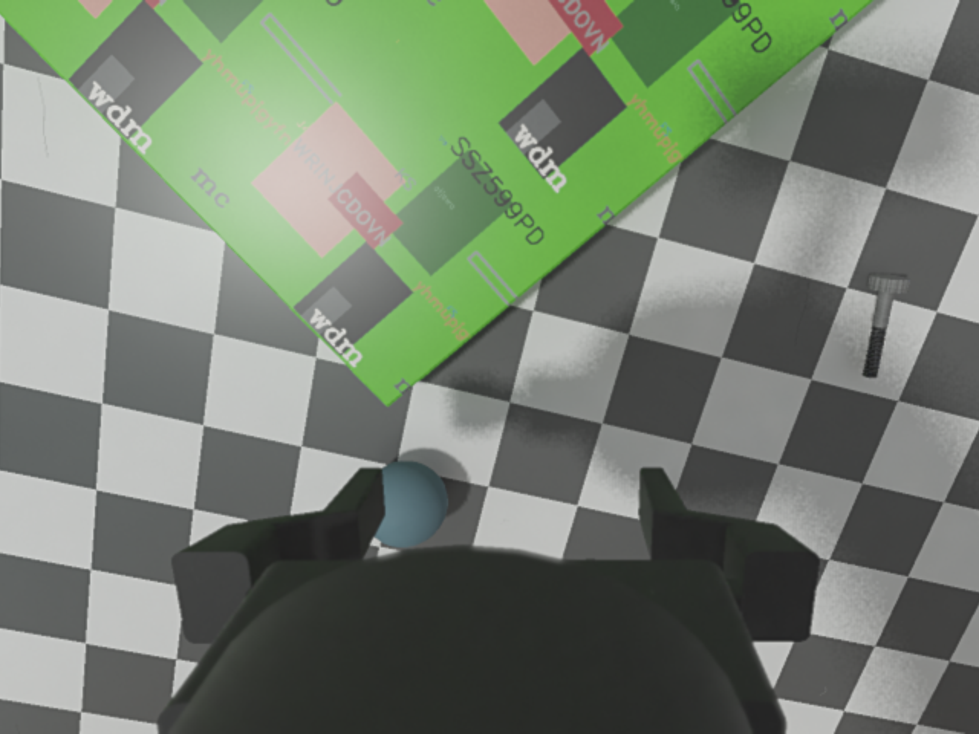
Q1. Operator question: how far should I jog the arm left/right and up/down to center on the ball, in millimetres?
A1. left: 34; down: 23

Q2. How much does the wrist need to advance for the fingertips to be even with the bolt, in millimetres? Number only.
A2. 60

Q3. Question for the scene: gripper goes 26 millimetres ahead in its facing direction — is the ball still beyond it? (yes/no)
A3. Yes.

